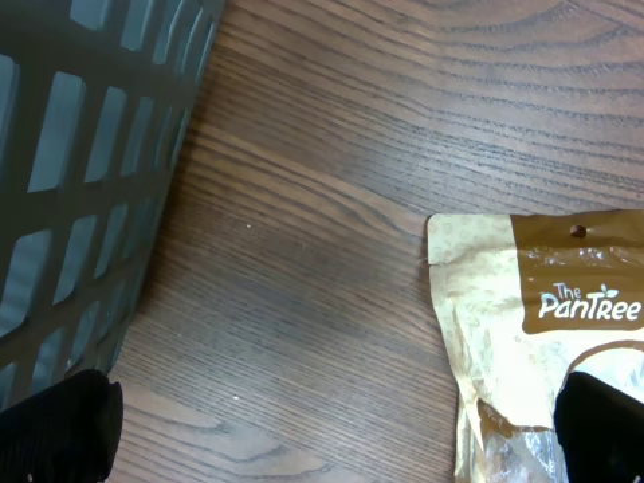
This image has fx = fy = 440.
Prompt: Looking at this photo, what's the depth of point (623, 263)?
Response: 21.7 centimeters

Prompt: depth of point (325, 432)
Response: 26.4 centimeters

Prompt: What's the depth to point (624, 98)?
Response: 21.9 centimeters

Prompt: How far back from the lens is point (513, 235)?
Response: 23.3 centimeters

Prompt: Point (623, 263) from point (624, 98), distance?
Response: 8.4 centimeters

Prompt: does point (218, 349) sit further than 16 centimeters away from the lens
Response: yes

